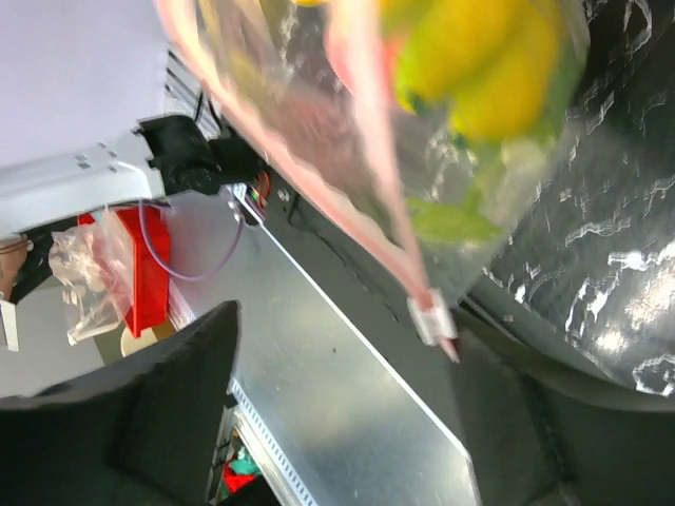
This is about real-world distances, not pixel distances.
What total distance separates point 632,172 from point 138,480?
0.31 m

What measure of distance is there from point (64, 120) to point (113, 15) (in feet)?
0.61

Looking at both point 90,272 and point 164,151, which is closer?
point 164,151

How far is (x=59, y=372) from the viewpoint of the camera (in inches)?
79.86

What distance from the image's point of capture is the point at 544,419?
0.07 meters

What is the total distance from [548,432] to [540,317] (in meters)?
0.29

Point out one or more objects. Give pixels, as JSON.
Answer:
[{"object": "white slider", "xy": [434, 317]}]

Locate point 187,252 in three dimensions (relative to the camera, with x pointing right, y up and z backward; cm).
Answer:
(-30.5, 1.0, -81.4)

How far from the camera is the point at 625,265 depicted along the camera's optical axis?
28.2 cm

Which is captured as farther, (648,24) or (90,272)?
(90,272)

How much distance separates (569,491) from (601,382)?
0.077 ft

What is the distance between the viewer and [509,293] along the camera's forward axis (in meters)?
0.35

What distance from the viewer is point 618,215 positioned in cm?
27.9

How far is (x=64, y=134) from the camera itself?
26.98 inches

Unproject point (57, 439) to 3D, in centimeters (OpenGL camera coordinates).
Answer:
(-3.8, -2.5, -5.5)

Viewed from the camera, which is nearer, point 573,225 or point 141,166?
point 573,225

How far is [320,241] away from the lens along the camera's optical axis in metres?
0.51

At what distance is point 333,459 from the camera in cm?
59.0
